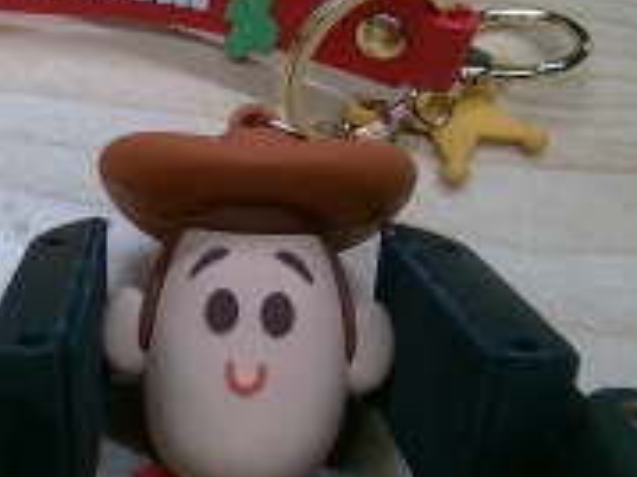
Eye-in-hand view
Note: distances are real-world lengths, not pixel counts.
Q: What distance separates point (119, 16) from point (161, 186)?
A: I'd say 6.8 centimetres.
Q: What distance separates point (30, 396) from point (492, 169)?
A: I'd say 9.3 centimetres.
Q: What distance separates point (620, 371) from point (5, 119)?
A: I'd say 10.4 centimetres.
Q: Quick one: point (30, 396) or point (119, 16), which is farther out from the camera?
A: Point (119, 16), it's more distant.
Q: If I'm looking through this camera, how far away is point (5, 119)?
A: Maybe 12.5 centimetres.
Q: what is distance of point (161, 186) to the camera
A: 8.0 centimetres from the camera.
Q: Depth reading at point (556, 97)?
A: It's 14.8 centimetres away.
